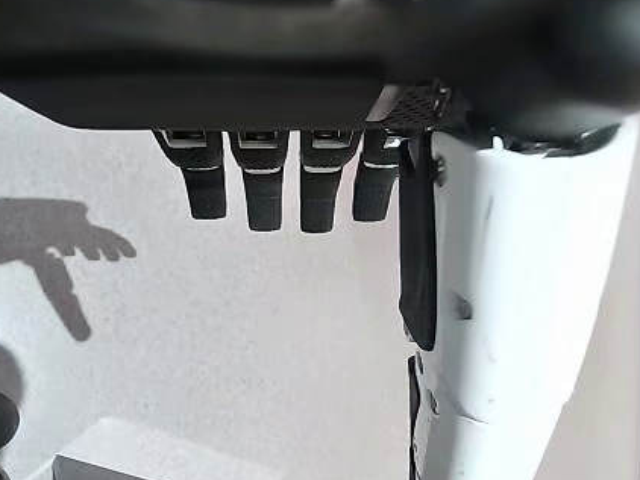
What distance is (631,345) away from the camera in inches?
73.64

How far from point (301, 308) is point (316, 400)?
15.6 centimetres

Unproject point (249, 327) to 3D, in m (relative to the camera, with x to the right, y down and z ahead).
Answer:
(-0.109, 0.135, 0.753)

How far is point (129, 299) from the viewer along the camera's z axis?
0.636 metres

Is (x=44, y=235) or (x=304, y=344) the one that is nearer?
(x=44, y=235)

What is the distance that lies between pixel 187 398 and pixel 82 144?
36.4 cm

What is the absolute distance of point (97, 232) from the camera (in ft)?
2.042

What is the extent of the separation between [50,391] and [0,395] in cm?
5.3

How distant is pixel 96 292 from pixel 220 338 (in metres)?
0.189

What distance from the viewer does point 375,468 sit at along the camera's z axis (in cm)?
89.3

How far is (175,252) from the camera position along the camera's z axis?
0.688m

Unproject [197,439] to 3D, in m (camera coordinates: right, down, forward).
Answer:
(-0.170, 0.278, 0.673)

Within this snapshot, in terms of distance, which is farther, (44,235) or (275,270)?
(275,270)

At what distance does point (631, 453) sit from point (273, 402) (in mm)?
1602

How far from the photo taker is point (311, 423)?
2.656 feet

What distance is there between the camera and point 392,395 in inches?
37.23

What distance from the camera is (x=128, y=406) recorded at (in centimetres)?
61.6

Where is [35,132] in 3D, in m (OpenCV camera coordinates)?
(-0.344, -0.130, 0.591)

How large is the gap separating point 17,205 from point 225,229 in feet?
0.911

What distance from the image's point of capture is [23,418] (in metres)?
0.537
